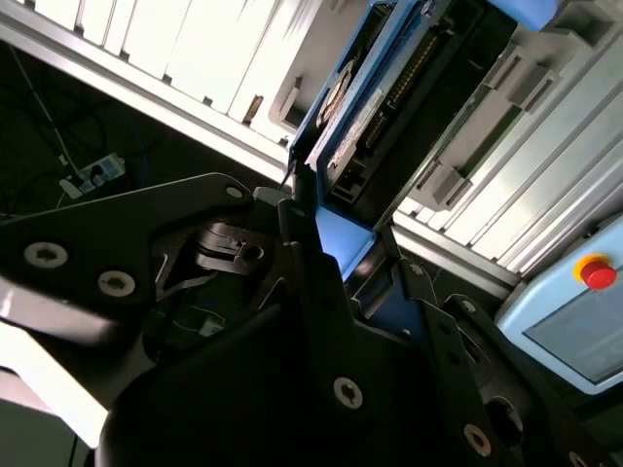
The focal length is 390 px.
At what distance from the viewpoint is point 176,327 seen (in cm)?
162.4

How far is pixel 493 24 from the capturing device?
4.23 inches

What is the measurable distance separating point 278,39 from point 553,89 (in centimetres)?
25.3

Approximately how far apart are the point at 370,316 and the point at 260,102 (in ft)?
0.95

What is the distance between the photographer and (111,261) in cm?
7.0

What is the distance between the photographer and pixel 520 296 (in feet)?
1.43

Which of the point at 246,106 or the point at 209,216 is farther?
the point at 246,106

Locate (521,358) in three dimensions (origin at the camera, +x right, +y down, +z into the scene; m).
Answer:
(0.057, 0.034, 0.103)

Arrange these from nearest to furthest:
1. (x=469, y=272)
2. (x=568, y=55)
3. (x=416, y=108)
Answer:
(x=416, y=108) < (x=568, y=55) < (x=469, y=272)

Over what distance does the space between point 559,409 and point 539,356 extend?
1.536 feet

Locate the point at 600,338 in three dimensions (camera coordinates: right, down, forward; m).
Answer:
(0.354, 0.130, 0.465)

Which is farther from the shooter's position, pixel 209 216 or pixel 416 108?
pixel 416 108

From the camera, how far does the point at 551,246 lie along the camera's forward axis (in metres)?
0.44

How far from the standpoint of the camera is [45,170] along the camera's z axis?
126.4 centimetres

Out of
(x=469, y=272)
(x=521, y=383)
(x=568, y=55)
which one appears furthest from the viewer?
(x=469, y=272)

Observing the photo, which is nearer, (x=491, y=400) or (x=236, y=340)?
(x=236, y=340)

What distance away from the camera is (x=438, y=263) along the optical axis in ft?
1.48

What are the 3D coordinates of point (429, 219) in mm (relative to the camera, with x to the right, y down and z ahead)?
(131, -13, 420)

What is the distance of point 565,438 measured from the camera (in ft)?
0.27

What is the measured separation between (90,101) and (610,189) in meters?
1.29

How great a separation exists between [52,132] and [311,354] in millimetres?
1432

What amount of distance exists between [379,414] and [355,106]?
0.11 metres

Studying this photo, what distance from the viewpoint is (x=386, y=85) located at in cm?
12.2
